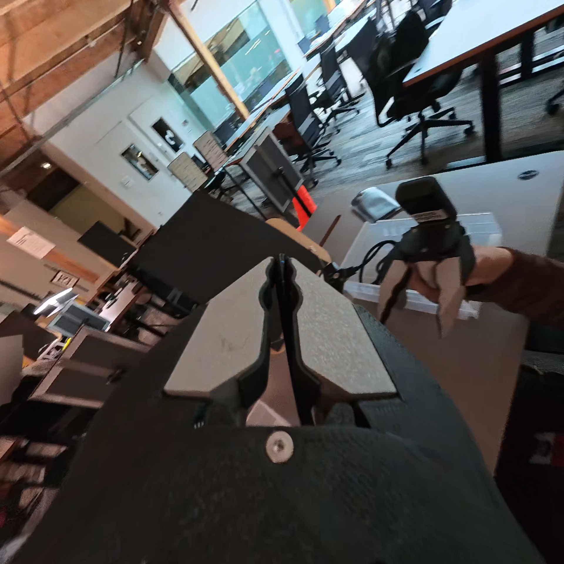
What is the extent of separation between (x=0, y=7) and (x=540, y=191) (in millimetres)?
4852

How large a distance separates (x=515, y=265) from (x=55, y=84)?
710.0 cm

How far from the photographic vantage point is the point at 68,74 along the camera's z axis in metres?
4.46

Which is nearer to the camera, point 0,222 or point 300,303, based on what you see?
point 300,303

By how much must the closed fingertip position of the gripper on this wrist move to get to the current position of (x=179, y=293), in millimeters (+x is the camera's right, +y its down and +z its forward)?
(-850, 111, 1819)

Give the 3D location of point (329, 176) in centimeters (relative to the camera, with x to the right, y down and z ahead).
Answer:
(58.5, -131.0, 293.5)

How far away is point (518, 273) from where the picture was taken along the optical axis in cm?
34.5

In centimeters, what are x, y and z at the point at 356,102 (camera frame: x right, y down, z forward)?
(122.7, -293.8, 388.3)

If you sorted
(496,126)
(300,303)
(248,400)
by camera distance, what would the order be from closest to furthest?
(248,400) < (300,303) < (496,126)

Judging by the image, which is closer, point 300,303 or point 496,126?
point 300,303

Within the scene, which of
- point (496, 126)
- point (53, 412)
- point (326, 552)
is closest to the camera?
point (326, 552)

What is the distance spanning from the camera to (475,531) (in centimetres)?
3.9

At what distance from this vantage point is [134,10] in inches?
179.43

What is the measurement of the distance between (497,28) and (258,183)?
4.633ft

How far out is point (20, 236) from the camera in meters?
3.56

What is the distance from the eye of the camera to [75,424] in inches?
68.67

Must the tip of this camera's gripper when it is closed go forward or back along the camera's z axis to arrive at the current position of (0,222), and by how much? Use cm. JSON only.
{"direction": "forward", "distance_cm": 326.8}

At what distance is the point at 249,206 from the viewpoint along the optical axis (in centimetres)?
397.8

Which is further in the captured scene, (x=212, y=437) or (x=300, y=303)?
(x=300, y=303)

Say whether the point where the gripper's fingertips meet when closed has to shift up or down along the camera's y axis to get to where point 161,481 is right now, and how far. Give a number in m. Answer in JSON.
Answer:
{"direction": "down", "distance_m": 0.052}

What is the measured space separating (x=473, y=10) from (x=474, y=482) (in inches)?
99.27

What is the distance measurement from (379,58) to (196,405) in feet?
7.89

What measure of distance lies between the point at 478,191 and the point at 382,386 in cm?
82.0

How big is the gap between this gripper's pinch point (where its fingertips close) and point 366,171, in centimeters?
275.2

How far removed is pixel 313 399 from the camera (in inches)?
2.83

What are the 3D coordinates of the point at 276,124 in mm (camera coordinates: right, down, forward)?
(-62, -1803, 2718)

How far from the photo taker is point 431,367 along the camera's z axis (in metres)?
0.47
